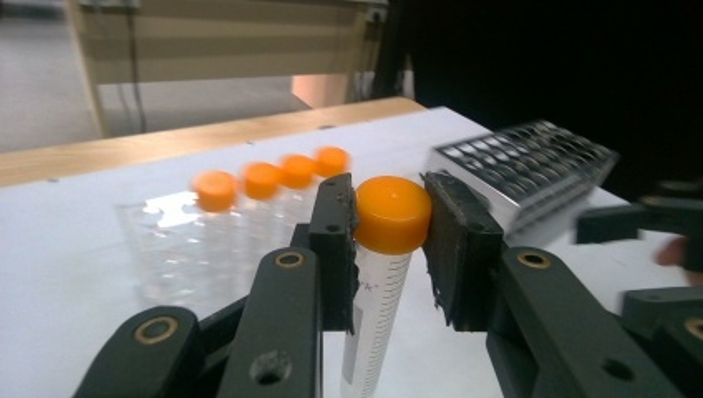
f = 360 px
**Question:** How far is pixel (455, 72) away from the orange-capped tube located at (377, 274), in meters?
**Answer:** Measured in 3D, the distance from pixel (455, 72) to the orange-capped tube located at (377, 274) is 1.414m.

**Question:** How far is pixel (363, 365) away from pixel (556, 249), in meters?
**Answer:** Measured in 3D, the distance from pixel (363, 365) to pixel (556, 249) is 0.321m.

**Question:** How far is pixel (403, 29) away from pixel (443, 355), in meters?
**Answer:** Measured in 3D, the distance from pixel (403, 29) to pixel (443, 355) is 1.463m.

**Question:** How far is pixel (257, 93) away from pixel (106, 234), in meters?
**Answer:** Measured in 3D, the distance from pixel (257, 93) to pixel (106, 234) is 2.193m.

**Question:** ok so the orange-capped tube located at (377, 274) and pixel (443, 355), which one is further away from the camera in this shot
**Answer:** Between the orange-capped tube located at (377, 274) and pixel (443, 355), the greater distance from the camera belongs to pixel (443, 355).

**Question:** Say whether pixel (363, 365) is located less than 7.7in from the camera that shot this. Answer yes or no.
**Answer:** yes

